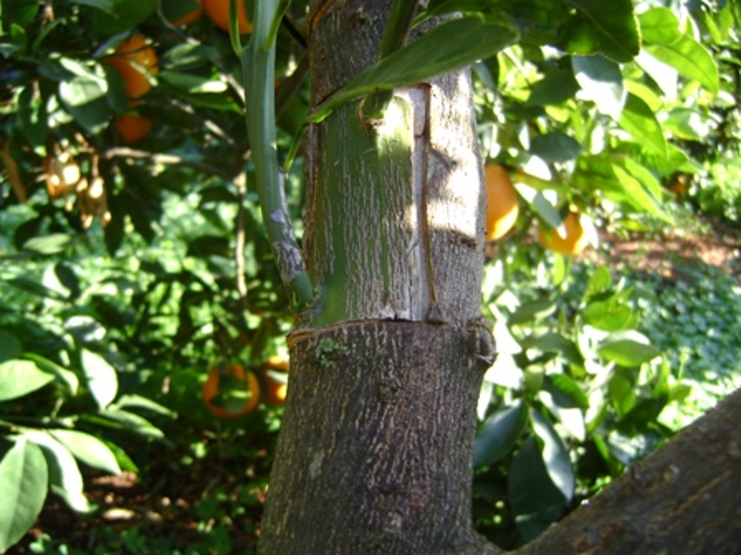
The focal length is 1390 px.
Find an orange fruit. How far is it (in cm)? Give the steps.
Location: (500, 202)
Opposite edges: (500, 166), (500, 237)
Apparent size = 237 - 166 = 71 px
Real size: about 6.5 cm
Depth = focal length * real size / apparent size = 1390 * 6.5 / 71 = 127.3 cm
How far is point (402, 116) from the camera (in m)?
0.857
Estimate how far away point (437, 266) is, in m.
0.846
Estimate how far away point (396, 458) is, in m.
0.814
